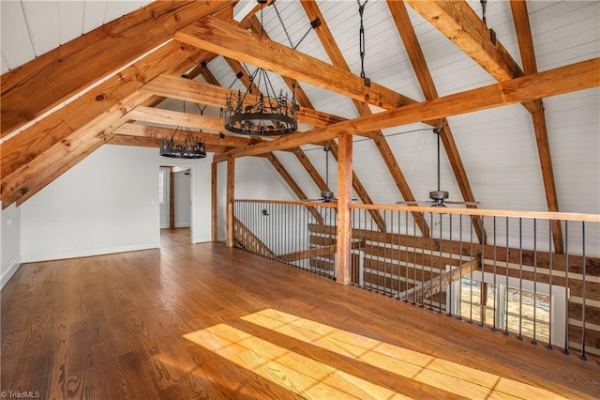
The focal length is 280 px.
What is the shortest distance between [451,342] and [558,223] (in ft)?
12.5

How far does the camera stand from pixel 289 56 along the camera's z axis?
93.5 inches

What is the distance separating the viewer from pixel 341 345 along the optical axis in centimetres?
226

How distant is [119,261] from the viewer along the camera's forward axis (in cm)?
518

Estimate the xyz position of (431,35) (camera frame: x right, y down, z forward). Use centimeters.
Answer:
(161, -201, 341)

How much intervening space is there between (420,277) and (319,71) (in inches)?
243

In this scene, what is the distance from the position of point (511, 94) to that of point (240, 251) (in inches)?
205

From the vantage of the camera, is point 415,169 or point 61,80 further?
point 415,169

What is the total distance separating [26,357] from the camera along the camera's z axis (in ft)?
6.93

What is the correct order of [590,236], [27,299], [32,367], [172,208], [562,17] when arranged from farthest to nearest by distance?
[172,208] > [590,236] > [27,299] > [562,17] > [32,367]

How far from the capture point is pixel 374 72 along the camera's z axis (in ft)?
14.0

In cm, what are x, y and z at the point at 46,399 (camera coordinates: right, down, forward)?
(-153, 120, 168)

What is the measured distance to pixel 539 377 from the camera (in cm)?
185

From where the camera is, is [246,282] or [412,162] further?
[412,162]

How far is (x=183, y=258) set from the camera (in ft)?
17.6

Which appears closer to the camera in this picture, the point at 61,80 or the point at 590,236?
the point at 61,80

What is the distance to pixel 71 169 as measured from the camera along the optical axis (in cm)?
547

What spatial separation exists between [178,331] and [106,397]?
0.79m

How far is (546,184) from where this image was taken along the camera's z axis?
4094 mm

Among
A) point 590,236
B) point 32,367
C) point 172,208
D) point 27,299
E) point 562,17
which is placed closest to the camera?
point 32,367

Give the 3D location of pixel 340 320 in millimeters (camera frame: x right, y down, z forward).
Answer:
(395, 1166, 2699)

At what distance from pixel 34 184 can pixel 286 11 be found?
4.74 meters

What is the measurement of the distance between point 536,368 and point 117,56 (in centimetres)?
309
